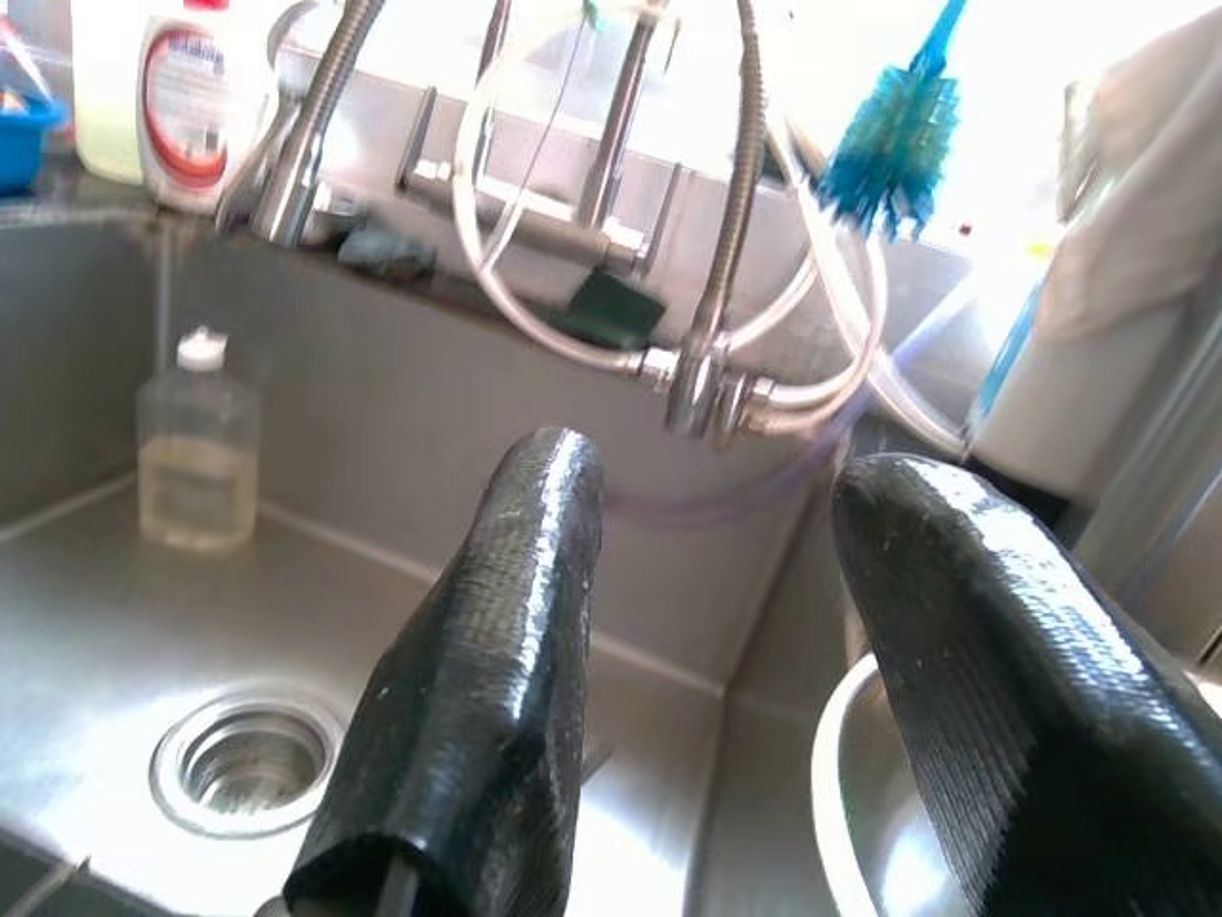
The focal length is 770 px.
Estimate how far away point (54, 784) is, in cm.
40.1
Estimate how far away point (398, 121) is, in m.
0.548
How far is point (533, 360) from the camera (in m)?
0.525
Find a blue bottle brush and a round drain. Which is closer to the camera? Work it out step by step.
Blue bottle brush: pixel (902, 134), depth ≈ 34.8 cm
Round drain: pixel (247, 753), depth ≈ 45.0 cm
Comparison: 34.8 < 45.0
Closer to the camera: blue bottle brush
